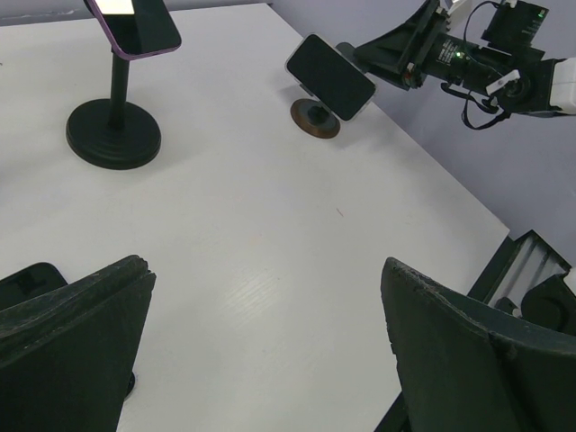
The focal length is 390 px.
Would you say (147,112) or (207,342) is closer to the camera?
(207,342)

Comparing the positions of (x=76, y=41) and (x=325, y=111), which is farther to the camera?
(x=325, y=111)

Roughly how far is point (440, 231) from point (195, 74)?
18.58 inches

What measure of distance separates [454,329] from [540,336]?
1.6 cm

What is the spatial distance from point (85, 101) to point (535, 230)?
2.560ft

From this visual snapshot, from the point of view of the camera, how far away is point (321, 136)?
65.9cm

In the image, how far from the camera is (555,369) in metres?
0.055

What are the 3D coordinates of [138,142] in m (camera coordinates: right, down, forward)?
(-0.187, -0.092, 0.481)

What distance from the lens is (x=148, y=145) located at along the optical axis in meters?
0.487

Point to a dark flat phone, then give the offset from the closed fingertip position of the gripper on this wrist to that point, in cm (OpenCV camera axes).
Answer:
(14, 285), offset (-23.6, 4.4, 19.0)

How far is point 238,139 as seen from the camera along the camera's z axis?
578 millimetres

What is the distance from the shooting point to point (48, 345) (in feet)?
0.267

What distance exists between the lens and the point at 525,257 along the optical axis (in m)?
0.690

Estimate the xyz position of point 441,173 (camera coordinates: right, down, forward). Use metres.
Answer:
(0.288, -0.080, 0.742)

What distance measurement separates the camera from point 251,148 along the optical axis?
578 millimetres

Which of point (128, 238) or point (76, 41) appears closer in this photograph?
point (128, 238)

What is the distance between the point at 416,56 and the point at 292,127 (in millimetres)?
211

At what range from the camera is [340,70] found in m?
0.600
